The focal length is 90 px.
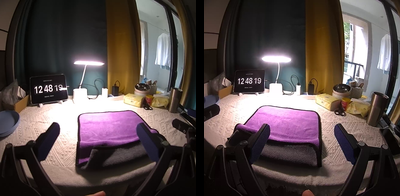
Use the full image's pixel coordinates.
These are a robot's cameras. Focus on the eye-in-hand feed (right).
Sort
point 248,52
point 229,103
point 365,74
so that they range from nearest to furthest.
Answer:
point 229,103 → point 248,52 → point 365,74

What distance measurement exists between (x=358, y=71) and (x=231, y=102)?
8.857 feet

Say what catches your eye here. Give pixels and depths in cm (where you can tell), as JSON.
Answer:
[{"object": "phone", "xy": [391, 141]}, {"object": "steel tumbler", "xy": [376, 108], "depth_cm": 30.9}]

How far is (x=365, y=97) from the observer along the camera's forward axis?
1.842 feet

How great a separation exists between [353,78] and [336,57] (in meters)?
2.004

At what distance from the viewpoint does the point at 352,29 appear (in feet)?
6.207

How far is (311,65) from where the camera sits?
61.6 cm

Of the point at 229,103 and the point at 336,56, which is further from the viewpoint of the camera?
the point at 336,56

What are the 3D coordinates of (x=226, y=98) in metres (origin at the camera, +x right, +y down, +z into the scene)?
(-0.526, 0.001, 0.493)

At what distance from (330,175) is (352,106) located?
36.5 centimetres

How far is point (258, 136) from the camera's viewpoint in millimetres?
78

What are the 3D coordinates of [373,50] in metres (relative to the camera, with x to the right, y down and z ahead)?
(1.771, -1.183, 1.575)

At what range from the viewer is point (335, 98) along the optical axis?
514 mm

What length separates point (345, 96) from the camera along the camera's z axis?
505 millimetres

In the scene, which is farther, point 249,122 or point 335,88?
point 335,88

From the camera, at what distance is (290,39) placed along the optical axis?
1.741ft

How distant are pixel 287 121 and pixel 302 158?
193 mm

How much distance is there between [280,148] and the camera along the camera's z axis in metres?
0.224
